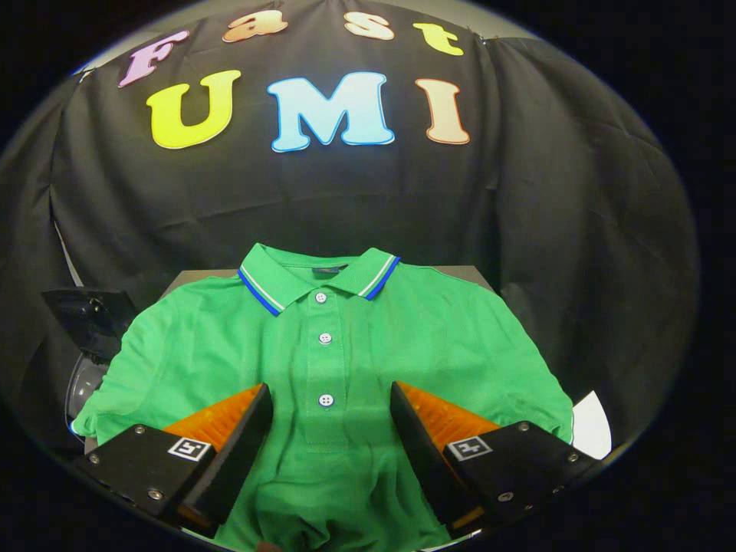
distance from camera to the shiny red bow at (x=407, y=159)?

not in view

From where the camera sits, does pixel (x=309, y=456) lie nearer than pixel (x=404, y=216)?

yes

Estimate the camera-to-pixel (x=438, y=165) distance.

0.718 meters

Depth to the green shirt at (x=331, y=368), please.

0.168 meters

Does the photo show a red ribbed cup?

no

